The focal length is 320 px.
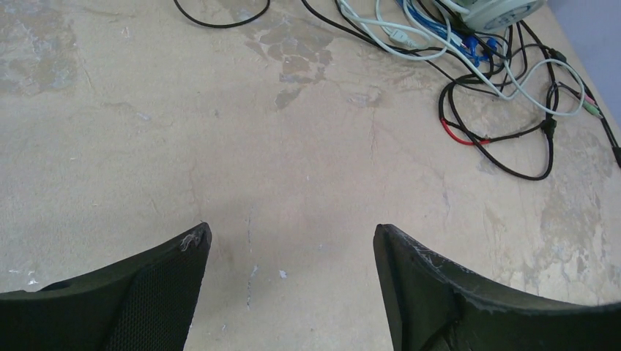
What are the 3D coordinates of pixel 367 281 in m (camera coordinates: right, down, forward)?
(0.044, 0.085, 0.261)

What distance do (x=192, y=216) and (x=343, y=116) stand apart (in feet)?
0.537

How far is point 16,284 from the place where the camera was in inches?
6.95

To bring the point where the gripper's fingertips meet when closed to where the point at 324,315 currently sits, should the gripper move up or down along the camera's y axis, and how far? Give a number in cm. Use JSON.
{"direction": "down", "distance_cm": 7.9}

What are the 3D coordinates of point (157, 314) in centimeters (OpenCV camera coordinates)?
(-4.9, 4.2, 9.7)

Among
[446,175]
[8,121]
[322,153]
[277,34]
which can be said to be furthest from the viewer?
[446,175]

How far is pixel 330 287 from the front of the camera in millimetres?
247

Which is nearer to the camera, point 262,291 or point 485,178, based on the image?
point 262,291

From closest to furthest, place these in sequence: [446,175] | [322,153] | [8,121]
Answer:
[8,121], [322,153], [446,175]

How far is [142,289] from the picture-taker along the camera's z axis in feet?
0.289

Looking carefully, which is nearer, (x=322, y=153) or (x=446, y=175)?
(x=322, y=153)

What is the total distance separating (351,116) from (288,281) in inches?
6.47

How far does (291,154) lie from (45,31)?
0.649 ft

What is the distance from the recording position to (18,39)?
214 millimetres

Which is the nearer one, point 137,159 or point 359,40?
point 137,159

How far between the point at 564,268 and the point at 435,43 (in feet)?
1.012

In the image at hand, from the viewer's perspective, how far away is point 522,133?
39.0cm

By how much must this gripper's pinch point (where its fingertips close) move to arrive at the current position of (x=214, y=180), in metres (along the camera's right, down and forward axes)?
(-0.068, -0.023, 0.088)

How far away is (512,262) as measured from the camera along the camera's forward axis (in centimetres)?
33.2

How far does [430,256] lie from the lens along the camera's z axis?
4.12 inches

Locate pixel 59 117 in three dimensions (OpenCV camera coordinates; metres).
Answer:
(-0.172, -0.041, 0.209)

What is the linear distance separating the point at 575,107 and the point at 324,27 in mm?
430

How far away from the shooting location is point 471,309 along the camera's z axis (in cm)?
6.7

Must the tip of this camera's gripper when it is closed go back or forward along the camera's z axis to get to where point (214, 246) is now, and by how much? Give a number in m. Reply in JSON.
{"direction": "forward", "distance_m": 0.075}

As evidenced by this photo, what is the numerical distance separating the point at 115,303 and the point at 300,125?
22.2 cm

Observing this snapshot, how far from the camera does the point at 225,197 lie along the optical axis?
0.236m

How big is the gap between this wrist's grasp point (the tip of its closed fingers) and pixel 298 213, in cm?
10.7
